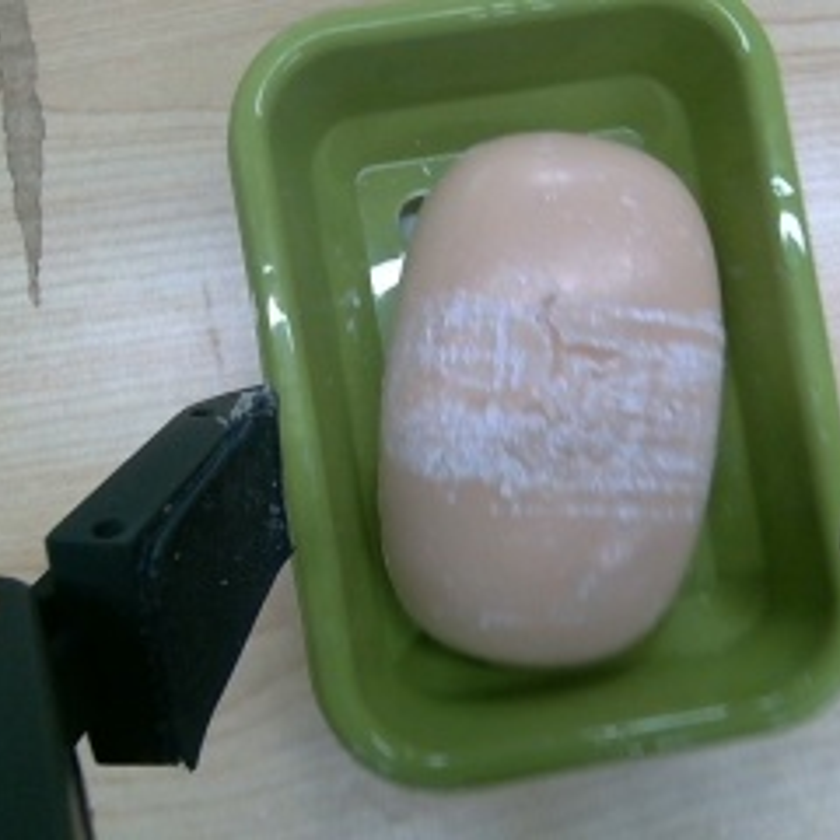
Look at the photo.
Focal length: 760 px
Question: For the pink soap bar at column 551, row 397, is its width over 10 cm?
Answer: Nope

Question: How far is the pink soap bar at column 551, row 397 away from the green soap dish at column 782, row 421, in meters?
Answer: It comes to 0.043 m.

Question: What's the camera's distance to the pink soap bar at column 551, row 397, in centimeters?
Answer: Around 12.2 cm.

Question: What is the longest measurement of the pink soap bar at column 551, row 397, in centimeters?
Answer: It's 9.0 cm long.

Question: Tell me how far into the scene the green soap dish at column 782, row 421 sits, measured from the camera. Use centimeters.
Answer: Maybe 13.3 cm.

